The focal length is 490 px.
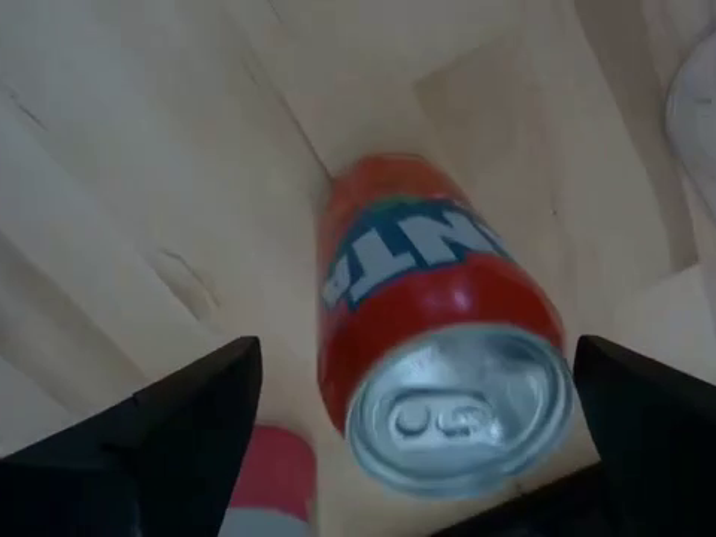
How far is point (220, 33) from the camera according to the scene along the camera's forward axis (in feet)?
0.594

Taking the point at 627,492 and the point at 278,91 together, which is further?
the point at 278,91

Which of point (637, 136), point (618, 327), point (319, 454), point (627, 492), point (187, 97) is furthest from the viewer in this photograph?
point (319, 454)

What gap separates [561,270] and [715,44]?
113mm

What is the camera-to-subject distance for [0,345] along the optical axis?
236 millimetres

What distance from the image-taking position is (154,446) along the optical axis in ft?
0.212

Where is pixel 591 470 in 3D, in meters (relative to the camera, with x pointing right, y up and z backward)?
(0.150, -0.130, -0.307)

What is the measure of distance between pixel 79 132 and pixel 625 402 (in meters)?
0.206

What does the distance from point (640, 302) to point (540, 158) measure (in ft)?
0.345

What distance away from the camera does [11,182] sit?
200 millimetres

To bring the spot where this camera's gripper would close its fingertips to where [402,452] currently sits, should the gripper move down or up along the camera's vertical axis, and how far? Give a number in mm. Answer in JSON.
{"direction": "down", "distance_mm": 24}

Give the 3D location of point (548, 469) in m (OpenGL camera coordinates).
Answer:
(0.123, -0.130, -0.311)

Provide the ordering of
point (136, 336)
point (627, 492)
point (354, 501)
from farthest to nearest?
point (354, 501) > point (136, 336) > point (627, 492)

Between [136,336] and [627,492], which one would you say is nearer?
[627,492]

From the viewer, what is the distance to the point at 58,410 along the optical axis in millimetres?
258

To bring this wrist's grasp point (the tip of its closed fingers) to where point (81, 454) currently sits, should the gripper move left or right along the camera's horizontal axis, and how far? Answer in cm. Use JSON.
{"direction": "left", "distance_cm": 4.6}

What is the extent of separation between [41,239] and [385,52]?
0.547 feet

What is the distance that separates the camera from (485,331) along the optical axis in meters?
0.104

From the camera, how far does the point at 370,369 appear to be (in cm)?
10.6

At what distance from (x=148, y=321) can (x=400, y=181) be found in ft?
0.472

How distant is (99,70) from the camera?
18.3 cm

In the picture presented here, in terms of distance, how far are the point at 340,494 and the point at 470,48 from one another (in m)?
0.265

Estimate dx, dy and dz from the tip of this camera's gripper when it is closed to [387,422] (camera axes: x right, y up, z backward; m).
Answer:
(-0.005, -0.016, -0.001)

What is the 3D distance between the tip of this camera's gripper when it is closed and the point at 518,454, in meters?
0.037

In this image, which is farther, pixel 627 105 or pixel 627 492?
pixel 627 105

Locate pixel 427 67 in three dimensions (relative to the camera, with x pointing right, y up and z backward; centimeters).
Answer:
(2.8, 7.9, -19.2)

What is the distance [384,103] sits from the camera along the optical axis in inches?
7.77
